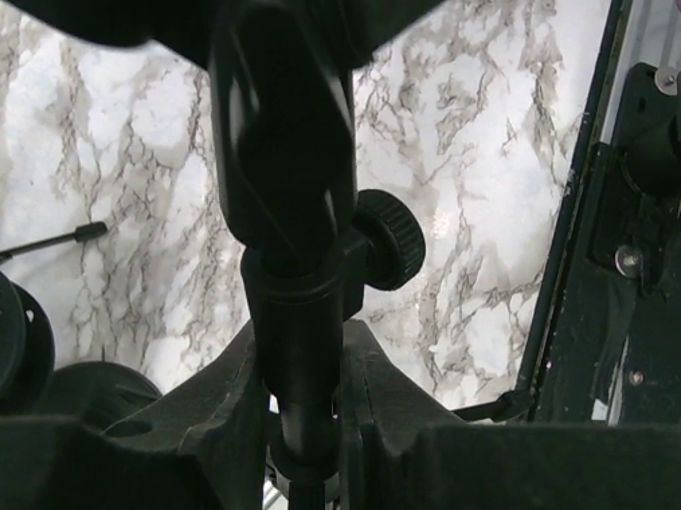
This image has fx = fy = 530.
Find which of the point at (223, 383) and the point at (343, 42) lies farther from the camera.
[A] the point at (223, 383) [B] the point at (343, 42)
[A] the point at (223, 383)

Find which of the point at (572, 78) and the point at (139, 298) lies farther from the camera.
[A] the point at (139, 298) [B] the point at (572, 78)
[B] the point at (572, 78)

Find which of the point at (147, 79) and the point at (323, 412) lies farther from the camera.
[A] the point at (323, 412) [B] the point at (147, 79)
[B] the point at (147, 79)

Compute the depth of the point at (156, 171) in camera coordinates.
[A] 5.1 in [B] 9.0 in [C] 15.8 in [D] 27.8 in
[C] 15.8 in

